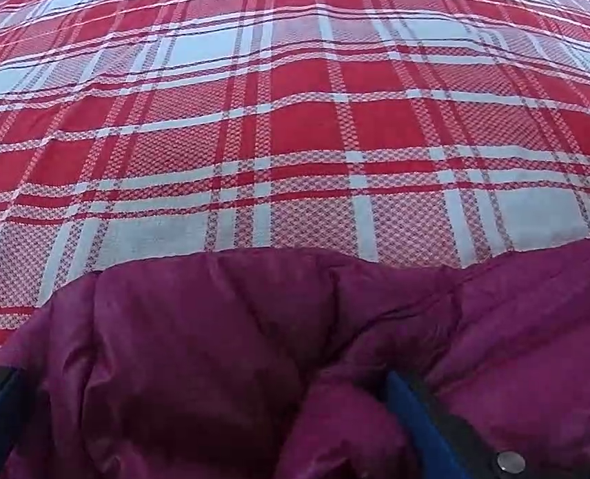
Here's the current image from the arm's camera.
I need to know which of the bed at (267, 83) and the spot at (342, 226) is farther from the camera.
Comparing the bed at (267, 83) with the spot at (342, 226), the object at greater depth is the bed at (267, 83).

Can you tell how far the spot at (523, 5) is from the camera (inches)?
The estimated depth of the spot at (523, 5) from the camera is 12.1 in.

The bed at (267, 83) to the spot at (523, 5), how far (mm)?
From the bed at (267, 83) to the spot at (523, 5) it is 287 mm.

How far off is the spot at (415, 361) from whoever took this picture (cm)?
Looking through the camera, the spot at (415, 361) is about 10.0 cm away.

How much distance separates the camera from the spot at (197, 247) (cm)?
The z-distance from the camera to the spot at (197, 247) is 14.7 cm.

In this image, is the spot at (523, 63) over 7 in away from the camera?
yes

